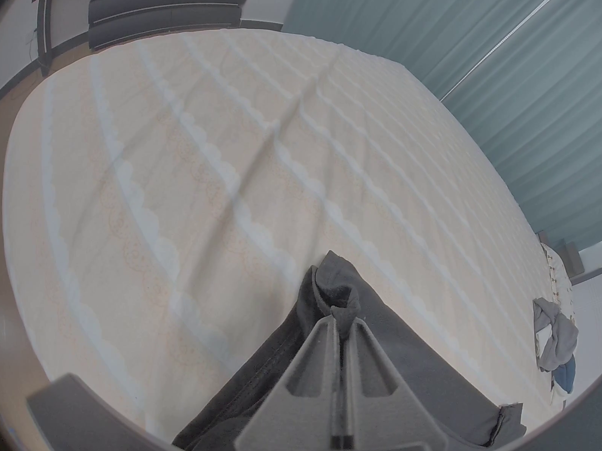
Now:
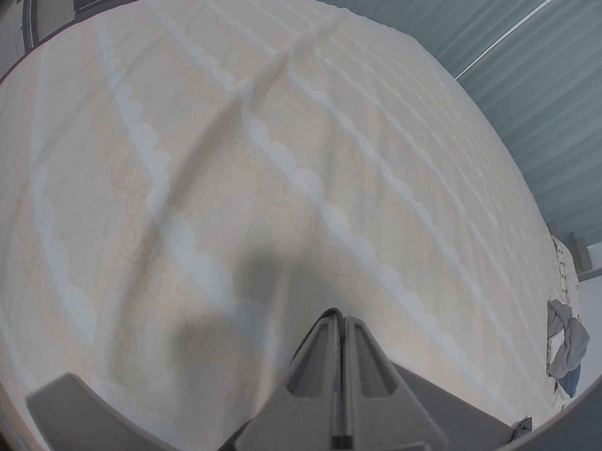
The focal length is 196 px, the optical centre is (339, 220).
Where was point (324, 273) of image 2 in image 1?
[326, 240]
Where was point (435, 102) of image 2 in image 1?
[415, 126]
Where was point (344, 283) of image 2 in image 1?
[339, 247]
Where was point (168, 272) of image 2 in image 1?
[234, 231]
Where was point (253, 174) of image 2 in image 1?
[283, 180]
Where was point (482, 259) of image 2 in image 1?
[450, 249]
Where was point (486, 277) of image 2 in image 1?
[454, 263]
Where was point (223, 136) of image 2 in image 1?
[263, 156]
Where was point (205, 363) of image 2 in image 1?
[253, 286]
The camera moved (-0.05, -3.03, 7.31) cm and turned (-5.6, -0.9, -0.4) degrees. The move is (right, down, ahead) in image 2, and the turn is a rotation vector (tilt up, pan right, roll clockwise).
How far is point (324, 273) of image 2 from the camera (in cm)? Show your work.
In image 1: (326, 240)
Lens distortion: small
Without the rotation = (326, 240) rotated by (5.6, 0.9, 0.4) degrees = (329, 221)
Disparity in y = 221 − 273 = -52 px
Pixels from centre = 221 − 220 = 1 px
Depth = (focal length × move down − pixels from centre × move ahead) / disparity = (196 × (-3.03) − 1 × 7.31) / (-52) = (-593.88 − 7.31) / (-52) = -601.19 / (-52) = 11.6 cm
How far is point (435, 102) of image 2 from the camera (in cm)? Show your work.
In image 1: (415, 126)
Lens distortion: too large to triangulate
Depth ≈ 34.5 cm
